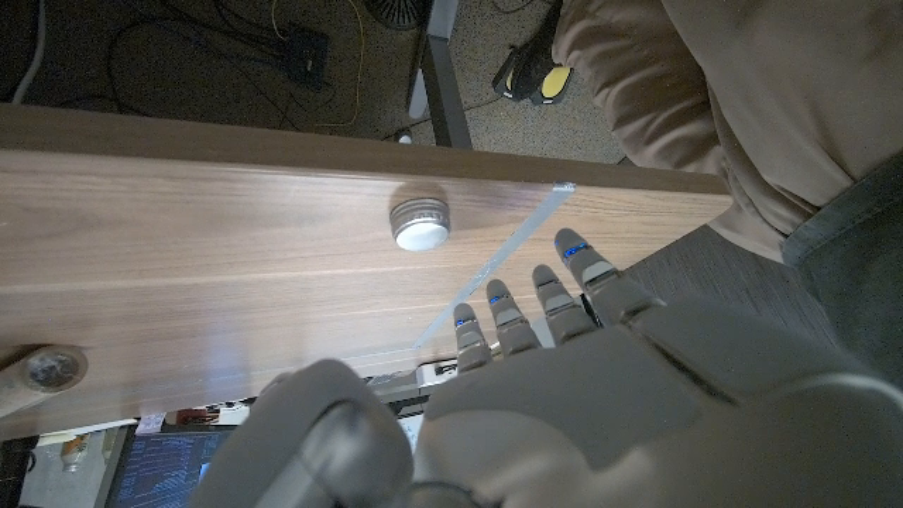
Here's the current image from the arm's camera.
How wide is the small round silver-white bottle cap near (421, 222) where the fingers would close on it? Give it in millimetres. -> Looks like 36 millimetres.
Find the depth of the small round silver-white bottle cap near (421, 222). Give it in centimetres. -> That's 19.0 centimetres.
